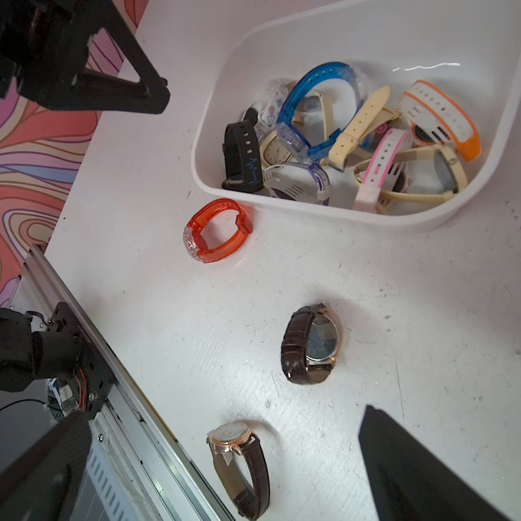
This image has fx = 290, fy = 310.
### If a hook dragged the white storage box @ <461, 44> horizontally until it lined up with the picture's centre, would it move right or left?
left

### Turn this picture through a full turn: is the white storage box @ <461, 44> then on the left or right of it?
right

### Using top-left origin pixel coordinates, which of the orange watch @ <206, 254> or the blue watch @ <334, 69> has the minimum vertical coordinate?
the blue watch

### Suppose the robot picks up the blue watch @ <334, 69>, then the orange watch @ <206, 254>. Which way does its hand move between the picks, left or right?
left

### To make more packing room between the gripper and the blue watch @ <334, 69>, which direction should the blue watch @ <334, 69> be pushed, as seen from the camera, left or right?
right

